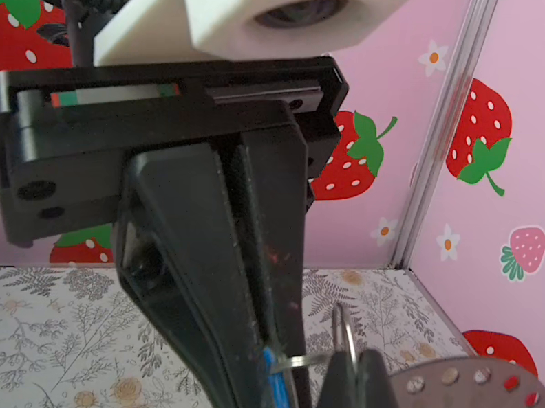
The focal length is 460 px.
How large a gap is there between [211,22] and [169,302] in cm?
9.8

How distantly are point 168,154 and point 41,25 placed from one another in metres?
0.621

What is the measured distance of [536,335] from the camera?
64.4 cm

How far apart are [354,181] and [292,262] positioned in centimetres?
74.4

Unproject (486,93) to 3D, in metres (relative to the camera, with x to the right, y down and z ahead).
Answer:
(0.376, -0.179, 0.743)

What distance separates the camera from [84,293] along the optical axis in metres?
0.684

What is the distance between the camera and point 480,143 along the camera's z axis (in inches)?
29.86

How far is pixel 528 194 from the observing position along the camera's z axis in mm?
660

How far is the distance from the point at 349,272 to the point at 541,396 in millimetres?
743

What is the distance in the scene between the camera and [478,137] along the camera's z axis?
0.764m

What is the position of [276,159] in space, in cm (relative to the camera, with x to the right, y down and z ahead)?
(0.2, -1.3, 13.2)

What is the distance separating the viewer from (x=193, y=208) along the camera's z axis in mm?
122

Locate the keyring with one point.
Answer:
(484, 389)

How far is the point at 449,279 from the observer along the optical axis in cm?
82.2

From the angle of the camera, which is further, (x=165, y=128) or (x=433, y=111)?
(x=433, y=111)

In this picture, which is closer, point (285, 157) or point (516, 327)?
point (285, 157)

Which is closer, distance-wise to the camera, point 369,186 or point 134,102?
point 134,102

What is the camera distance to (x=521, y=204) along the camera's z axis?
674 mm
